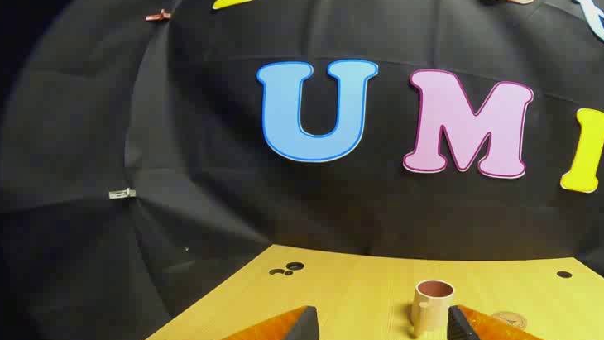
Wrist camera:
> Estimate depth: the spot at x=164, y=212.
29.8 inches
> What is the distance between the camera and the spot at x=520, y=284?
17.8 inches
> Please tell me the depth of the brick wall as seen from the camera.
I can't spot any brick wall.
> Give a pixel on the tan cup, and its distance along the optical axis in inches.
x=431, y=305, 14.1 inches
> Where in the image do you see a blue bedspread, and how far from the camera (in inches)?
I can't answer that: there isn't a blue bedspread in the photo.
